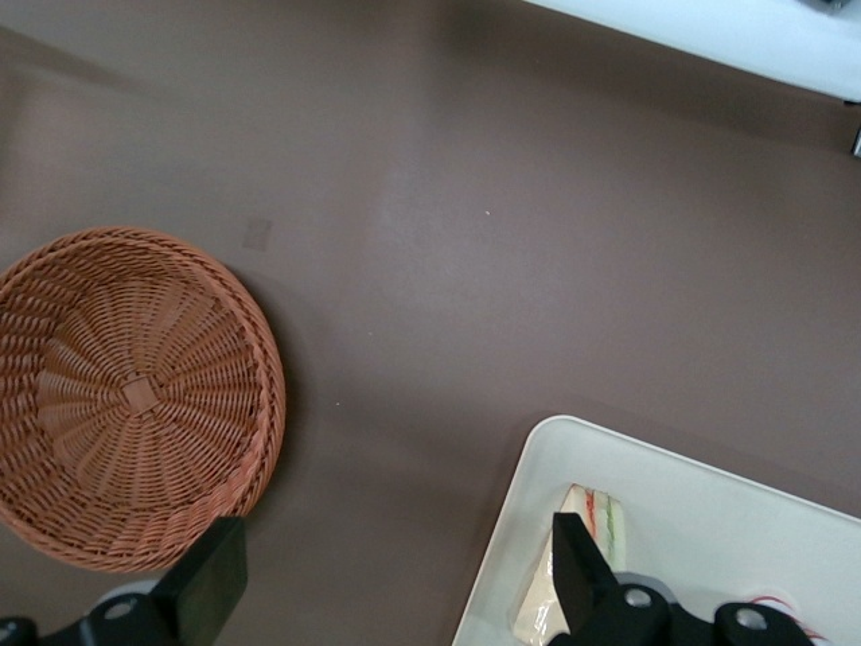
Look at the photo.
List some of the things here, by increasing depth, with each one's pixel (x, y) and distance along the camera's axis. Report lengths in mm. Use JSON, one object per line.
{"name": "white tray", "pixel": [801, 43], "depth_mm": 451}
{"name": "white tray", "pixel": [712, 536], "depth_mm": 461}
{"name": "wrapped sandwich", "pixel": [538, 618], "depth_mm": 471}
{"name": "brown wicker basket", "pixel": [143, 397], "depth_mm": 481}

